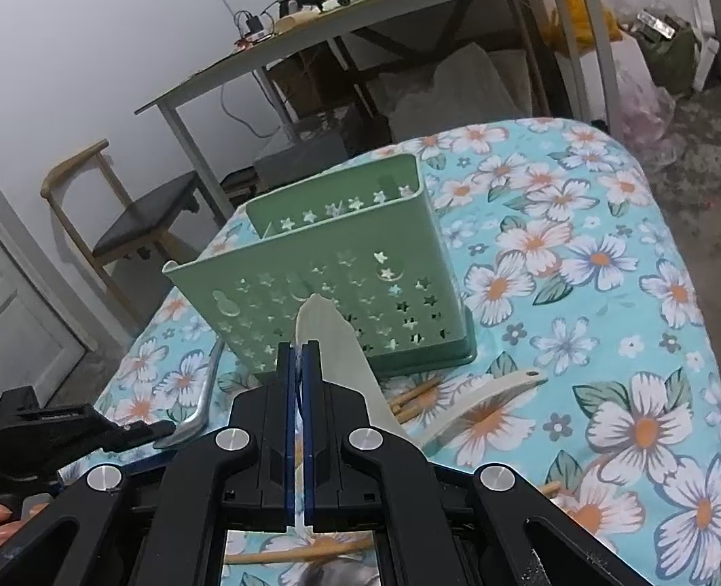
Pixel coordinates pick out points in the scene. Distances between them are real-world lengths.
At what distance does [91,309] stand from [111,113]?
31.06 inches

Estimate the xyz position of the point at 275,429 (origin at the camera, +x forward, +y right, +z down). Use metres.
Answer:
(0.088, -0.018, 0.030)

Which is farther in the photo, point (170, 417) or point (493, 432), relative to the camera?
point (170, 417)

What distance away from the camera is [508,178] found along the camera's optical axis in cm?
42.4

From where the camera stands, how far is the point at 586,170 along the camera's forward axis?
1.259 ft

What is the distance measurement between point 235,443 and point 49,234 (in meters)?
1.50

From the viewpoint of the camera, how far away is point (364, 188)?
10.86 inches

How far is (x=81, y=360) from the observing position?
147.3 cm

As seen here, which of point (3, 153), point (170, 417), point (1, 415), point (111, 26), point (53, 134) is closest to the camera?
point (1, 415)

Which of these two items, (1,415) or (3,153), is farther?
(3,153)

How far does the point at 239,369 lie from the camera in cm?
37.2

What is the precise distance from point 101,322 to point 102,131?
748 mm

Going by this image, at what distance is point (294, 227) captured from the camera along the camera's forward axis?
30.4 centimetres

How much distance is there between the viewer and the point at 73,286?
4.061 ft

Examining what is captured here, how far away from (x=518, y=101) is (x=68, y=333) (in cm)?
192.2

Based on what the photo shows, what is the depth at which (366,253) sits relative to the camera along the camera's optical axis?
9.40 inches

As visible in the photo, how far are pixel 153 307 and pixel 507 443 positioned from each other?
5.232ft

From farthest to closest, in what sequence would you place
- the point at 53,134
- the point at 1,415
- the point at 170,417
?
1. the point at 53,134
2. the point at 170,417
3. the point at 1,415

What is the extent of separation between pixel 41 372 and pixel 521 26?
2.29 metres

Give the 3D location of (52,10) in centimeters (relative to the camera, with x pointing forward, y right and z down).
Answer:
(101.2, -117.9, -109.9)

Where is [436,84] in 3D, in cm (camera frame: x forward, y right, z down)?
(118.5, 25.5, -64.5)

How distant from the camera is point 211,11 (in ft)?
5.90

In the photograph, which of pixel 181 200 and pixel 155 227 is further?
pixel 181 200
